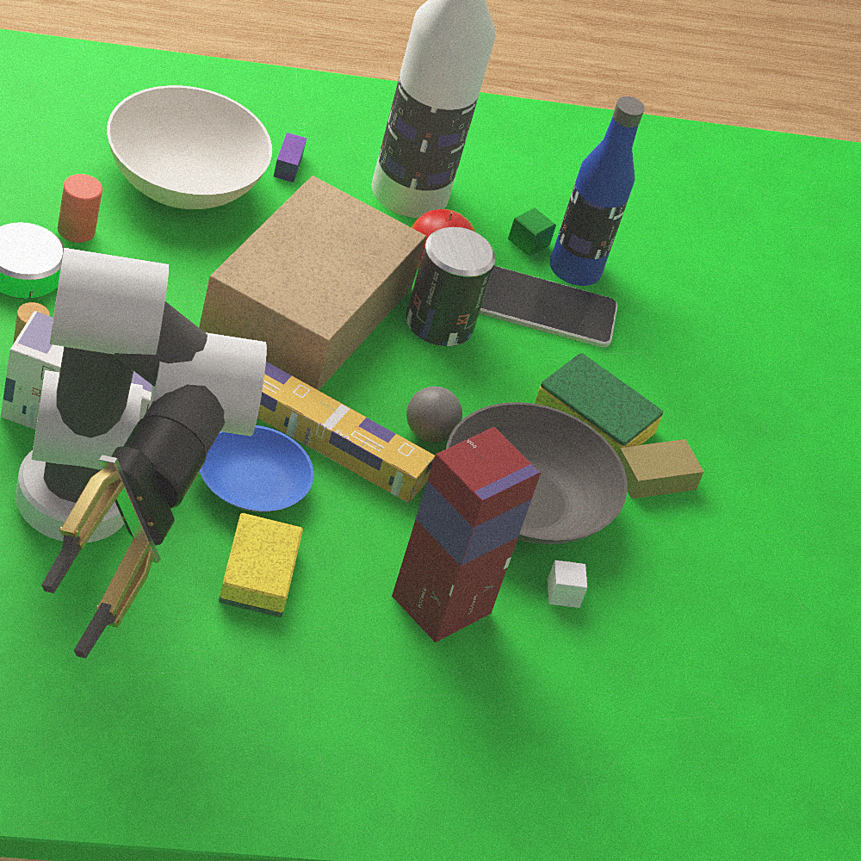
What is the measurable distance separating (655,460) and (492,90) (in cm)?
163.3

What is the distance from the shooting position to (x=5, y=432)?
2.588 metres

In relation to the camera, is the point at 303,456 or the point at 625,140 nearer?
the point at 303,456

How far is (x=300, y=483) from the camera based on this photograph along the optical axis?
2.606m

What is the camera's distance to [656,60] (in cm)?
438.9

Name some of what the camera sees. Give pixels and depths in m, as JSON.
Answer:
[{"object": "block", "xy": [660, 468], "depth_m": 2.707}, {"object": "can", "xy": [450, 287], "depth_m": 2.740}]

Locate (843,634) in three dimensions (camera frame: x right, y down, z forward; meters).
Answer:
(0.409, 0.202, 2.638)

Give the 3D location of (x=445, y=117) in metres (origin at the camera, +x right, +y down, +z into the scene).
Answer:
(0.016, -0.334, 2.841)

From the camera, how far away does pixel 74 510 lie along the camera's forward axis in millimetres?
2175

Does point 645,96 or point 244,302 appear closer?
point 244,302

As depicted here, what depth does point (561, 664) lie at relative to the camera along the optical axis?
253.3 cm

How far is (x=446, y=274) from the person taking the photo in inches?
107.49

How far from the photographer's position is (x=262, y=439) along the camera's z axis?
8.641 ft

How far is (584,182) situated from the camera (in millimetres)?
2833

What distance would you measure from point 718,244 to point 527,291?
0.268 m

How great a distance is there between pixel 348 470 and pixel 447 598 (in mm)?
232

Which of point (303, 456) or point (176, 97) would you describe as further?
point (176, 97)

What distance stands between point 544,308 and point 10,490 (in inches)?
25.45
